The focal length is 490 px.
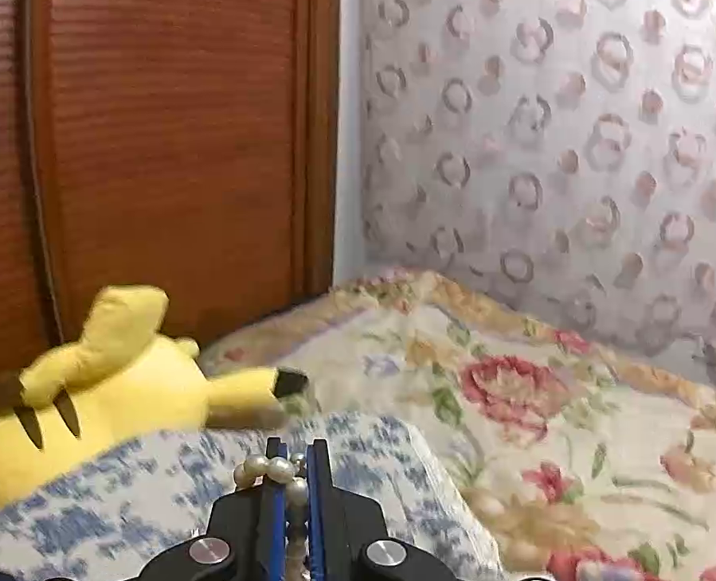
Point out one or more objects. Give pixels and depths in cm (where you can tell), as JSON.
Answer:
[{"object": "pearl necklace", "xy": [273, 470]}, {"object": "plush toy", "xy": [108, 402], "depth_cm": 60.4}]

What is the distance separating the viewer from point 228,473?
392mm

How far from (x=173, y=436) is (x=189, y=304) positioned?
682 mm

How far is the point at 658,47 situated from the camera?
1431 millimetres

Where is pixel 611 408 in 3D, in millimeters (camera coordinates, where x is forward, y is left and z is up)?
(989, -584, -252)

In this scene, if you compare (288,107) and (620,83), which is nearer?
(288,107)

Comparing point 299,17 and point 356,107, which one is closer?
point 299,17

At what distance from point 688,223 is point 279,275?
1526mm

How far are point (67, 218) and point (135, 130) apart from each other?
0.219 metres

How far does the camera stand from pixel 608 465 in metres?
0.817

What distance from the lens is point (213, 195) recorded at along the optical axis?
3.485ft

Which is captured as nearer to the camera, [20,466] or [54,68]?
[20,466]

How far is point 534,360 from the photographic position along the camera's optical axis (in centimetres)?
117.0

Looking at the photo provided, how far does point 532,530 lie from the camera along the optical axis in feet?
2.144

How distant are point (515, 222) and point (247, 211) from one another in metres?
1.230

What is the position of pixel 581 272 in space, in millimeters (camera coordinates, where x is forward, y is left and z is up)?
(1868, -920, 88)

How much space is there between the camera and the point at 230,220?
3.684 ft

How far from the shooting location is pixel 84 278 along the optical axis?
32.08 inches
